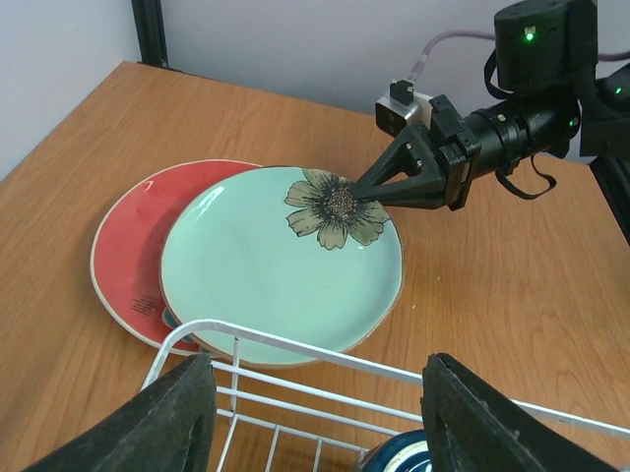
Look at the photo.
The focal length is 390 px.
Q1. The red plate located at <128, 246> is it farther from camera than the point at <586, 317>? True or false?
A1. False.

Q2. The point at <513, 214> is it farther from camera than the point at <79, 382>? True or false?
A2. True.

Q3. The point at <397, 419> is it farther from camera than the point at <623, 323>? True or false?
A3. False.

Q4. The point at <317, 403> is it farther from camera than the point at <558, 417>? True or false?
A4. True.

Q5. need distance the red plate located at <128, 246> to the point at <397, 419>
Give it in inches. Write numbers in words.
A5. Ten inches.

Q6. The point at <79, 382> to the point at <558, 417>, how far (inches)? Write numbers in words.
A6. Twelve inches.

